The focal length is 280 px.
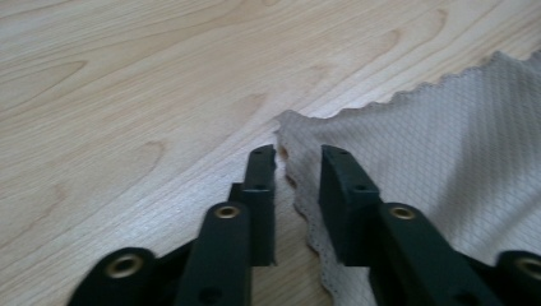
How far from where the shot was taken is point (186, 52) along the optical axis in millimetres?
142

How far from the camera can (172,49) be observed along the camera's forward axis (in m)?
0.14

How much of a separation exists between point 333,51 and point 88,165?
0.13m

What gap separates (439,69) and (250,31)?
0.10 meters

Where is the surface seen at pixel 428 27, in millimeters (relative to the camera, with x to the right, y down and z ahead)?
(86, -69, 151)

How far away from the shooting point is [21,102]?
0.422ft

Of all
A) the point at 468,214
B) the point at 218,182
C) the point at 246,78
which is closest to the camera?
the point at 468,214

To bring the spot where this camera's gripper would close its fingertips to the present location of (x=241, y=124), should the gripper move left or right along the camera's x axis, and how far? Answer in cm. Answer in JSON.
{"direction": "left", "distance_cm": 2.3}

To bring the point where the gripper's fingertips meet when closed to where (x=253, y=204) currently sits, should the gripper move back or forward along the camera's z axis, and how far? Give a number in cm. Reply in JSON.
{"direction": "back", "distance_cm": 3.8}

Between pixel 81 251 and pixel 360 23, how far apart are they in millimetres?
169

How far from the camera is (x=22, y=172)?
0.12 metres

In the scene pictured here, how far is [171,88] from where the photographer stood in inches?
5.23

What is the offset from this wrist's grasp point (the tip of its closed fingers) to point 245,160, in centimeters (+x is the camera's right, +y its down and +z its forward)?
(-2.0, -0.5, 0.4)

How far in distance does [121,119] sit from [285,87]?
0.08 metres

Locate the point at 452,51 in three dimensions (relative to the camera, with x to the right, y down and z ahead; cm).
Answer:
(9.5, -5.3, 14.3)

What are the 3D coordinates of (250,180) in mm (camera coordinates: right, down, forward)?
(-6, 8, 79)

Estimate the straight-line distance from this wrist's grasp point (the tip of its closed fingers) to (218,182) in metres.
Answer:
0.03

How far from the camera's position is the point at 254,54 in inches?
5.58

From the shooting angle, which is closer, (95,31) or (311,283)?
(311,283)

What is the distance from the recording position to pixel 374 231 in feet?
0.23

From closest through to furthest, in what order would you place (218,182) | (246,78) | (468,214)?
(468,214), (218,182), (246,78)

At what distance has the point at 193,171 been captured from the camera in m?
0.12

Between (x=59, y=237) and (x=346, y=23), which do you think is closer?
(x=59, y=237)

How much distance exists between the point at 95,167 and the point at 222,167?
0.05 meters

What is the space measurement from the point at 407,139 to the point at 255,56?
8.3 centimetres

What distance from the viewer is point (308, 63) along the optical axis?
140mm
